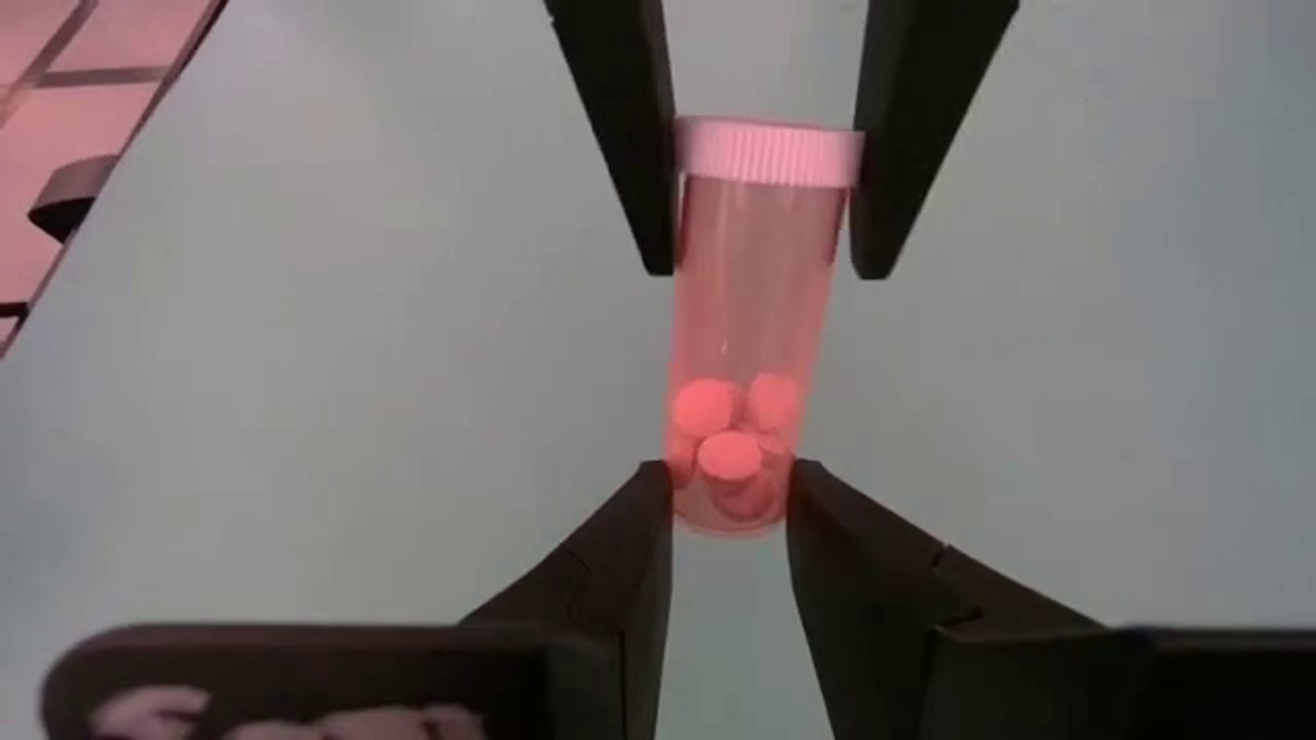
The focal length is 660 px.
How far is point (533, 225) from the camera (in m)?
0.240
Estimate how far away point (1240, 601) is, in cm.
15.9
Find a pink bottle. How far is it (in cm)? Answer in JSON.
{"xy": [770, 171], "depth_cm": 8.4}
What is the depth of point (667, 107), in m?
0.092
